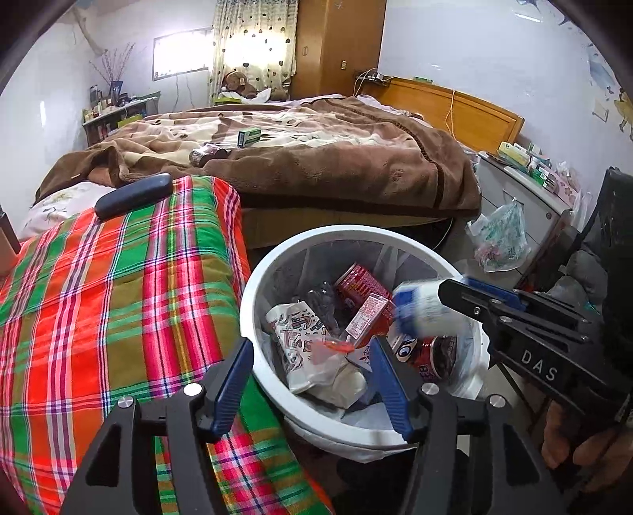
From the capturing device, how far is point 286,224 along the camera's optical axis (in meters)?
0.636

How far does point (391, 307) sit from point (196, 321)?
183mm

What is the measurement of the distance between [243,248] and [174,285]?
24.1 centimetres

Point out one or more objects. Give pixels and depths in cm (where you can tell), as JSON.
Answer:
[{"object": "dark blue oblong case", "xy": [135, 195], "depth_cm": 29.0}, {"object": "wooden wardrobe", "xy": [336, 44]}]

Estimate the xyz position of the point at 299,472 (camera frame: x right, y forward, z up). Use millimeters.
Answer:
(-9, 122, -127)

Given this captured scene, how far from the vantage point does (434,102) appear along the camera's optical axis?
3.522ft

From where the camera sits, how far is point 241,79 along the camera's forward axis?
5.608 feet

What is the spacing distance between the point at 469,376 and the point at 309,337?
0.513ft

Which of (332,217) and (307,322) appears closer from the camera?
(307,322)

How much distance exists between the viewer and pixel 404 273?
0.982ft

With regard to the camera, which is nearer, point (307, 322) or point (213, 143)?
point (307, 322)

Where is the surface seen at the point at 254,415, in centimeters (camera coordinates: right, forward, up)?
(-3.8, 13.9, -9.0)

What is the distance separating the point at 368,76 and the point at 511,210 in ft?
5.296

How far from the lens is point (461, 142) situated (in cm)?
100.0

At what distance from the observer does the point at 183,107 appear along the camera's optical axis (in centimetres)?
178.5

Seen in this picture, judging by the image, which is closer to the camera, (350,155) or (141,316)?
(141,316)

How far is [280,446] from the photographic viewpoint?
13.1cm

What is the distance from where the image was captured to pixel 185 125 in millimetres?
979
